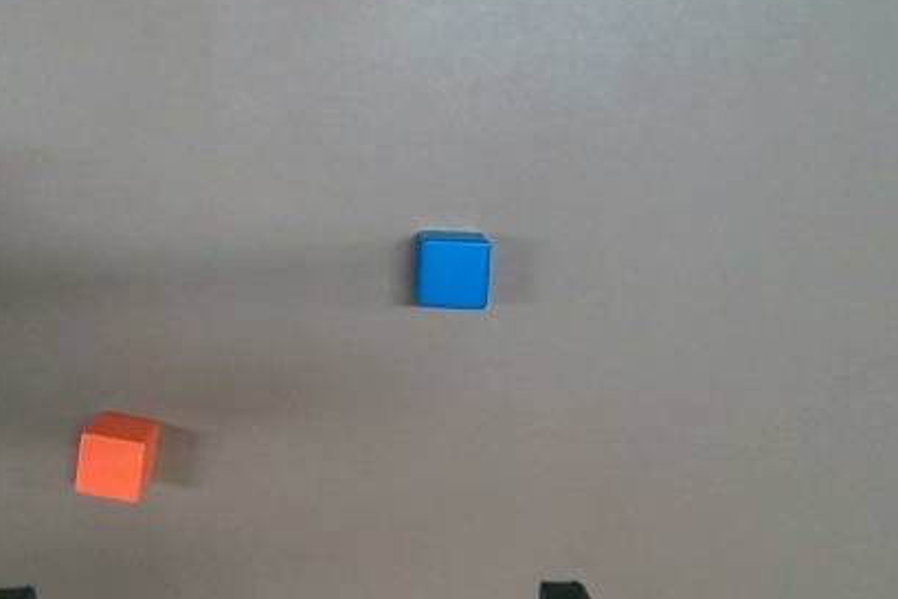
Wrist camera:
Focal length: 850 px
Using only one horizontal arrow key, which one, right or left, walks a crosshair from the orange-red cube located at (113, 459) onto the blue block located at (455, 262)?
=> right
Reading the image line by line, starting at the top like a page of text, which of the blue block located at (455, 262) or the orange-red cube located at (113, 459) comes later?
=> the orange-red cube
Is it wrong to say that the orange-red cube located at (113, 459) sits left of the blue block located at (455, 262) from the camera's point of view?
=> no
